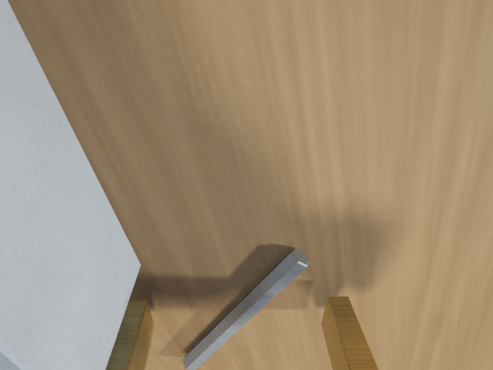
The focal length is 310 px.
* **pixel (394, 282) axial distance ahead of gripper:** 0.7 cm
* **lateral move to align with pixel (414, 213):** right by 5.9 cm
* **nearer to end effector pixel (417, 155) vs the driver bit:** the driver bit
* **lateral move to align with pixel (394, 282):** right by 6.1 cm
